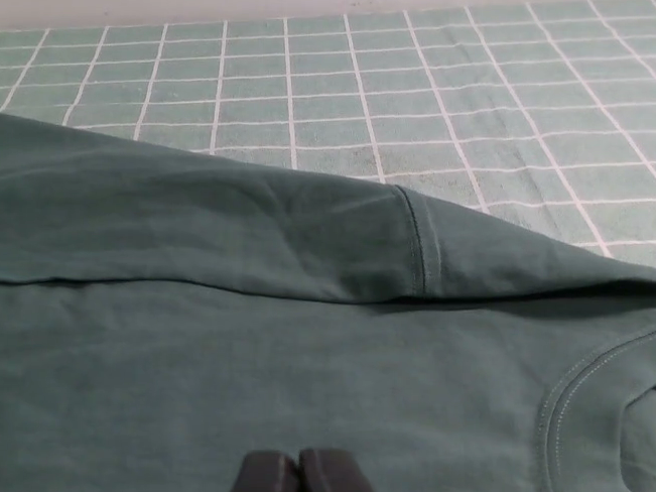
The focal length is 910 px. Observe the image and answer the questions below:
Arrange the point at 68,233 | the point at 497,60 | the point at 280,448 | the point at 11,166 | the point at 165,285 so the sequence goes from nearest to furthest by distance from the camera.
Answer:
the point at 280,448 → the point at 165,285 → the point at 68,233 → the point at 11,166 → the point at 497,60

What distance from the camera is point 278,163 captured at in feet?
1.71

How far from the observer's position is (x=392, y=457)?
323 millimetres

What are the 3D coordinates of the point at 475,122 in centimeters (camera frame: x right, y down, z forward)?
(8.9, -7.5, 56.4)

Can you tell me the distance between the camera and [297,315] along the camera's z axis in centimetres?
39.6

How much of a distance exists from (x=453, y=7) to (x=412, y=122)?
0.23 meters

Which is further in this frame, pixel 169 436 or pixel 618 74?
pixel 618 74

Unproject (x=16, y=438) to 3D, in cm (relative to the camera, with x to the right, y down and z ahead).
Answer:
(-11.6, 7.1, 33.1)

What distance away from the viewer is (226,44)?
0.69m

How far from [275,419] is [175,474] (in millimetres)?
44

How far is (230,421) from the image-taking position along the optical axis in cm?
33.9

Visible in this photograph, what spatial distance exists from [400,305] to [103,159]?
7.46 inches

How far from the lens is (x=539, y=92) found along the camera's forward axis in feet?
1.98

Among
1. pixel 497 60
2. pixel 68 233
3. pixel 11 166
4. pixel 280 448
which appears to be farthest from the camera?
pixel 497 60

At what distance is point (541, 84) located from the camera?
0.61 metres

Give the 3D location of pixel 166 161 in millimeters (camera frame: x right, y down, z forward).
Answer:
(-85, -44, 479)

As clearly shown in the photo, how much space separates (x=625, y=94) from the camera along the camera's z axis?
59.8cm

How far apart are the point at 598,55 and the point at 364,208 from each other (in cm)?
30.4

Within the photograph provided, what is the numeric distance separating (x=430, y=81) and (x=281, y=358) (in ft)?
1.02

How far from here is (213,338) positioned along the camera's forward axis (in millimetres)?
382

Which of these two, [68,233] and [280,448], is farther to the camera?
[68,233]

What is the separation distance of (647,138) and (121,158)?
298 mm

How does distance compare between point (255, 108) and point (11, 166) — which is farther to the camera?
point (255, 108)
